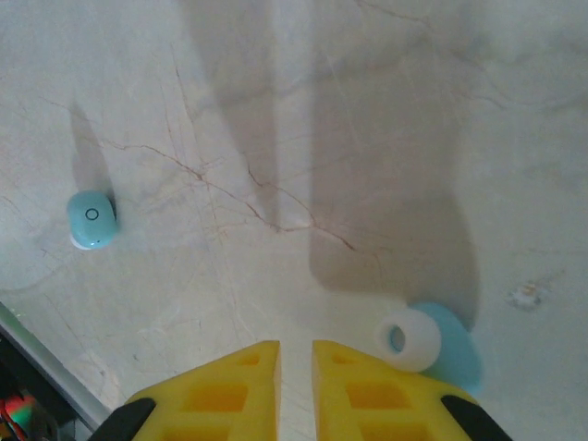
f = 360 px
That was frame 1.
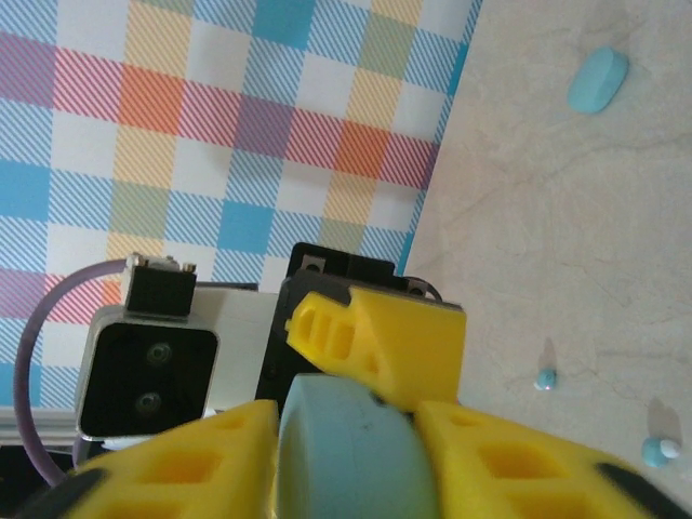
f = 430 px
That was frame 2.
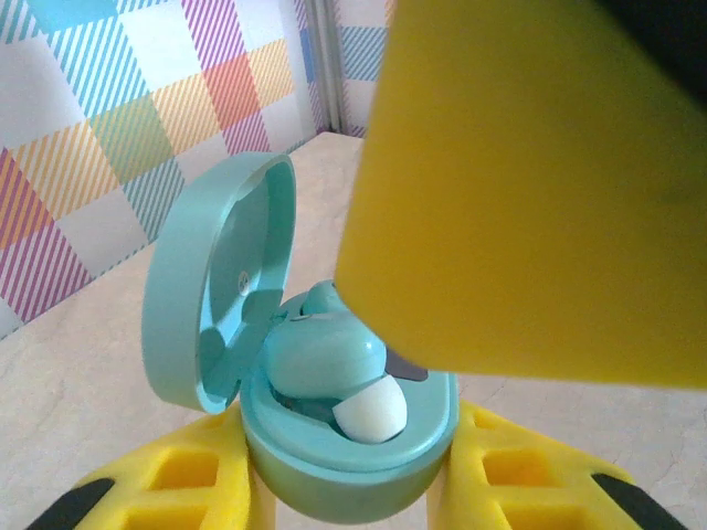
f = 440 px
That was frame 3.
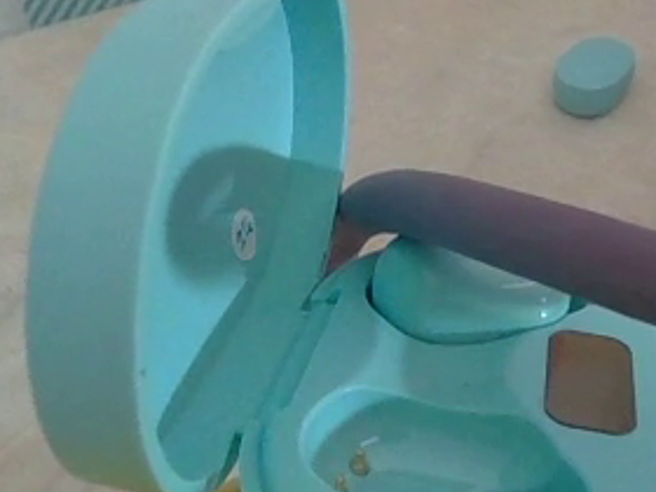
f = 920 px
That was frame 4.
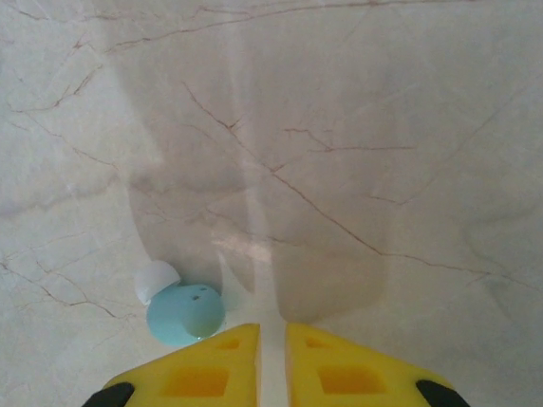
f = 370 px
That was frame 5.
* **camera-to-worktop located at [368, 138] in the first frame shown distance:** 8.1 centimetres
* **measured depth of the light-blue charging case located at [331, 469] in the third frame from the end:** 6.8 centimetres
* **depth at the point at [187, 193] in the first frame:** 11.4 centimetres
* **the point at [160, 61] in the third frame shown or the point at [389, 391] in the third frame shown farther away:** The point at [160, 61] in the third frame shown
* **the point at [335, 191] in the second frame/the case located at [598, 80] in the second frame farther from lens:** The point at [335, 191] in the second frame
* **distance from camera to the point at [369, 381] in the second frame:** 10.1 centimetres
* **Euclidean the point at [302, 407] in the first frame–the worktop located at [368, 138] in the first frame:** 8.5 centimetres
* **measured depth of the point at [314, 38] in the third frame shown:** 74.6 centimetres
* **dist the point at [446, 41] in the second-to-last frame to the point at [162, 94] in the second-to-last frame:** 56.3 centimetres
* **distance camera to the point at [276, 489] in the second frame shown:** 9.2 centimetres
